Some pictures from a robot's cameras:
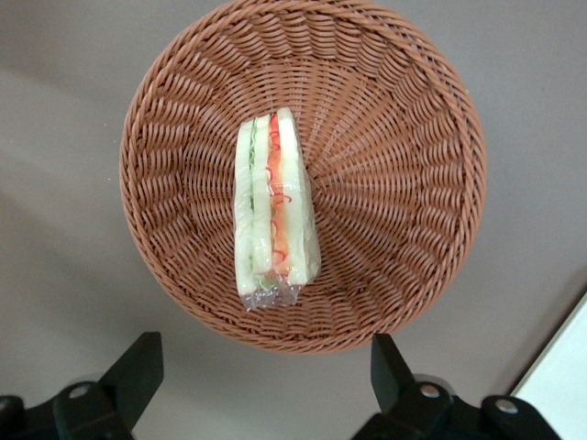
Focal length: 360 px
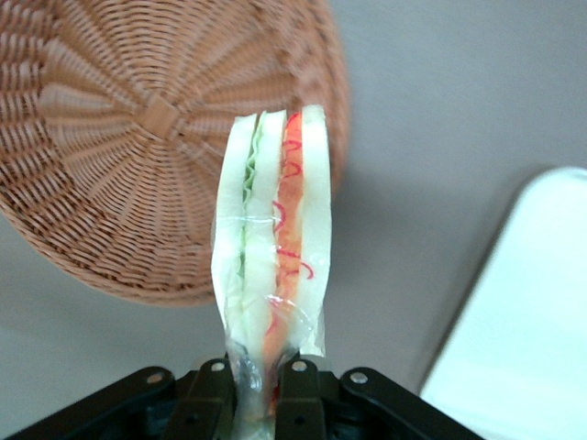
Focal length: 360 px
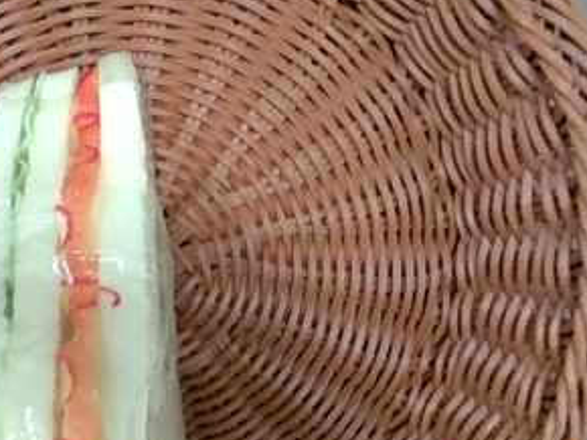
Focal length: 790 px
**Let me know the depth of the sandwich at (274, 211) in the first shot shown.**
Somewhere near 24.4 cm.

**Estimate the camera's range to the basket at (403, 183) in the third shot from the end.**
Maybe 31.1 cm.

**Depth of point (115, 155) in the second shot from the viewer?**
About 30.1 cm from the camera.

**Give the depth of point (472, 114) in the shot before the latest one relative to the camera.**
About 27.0 cm.

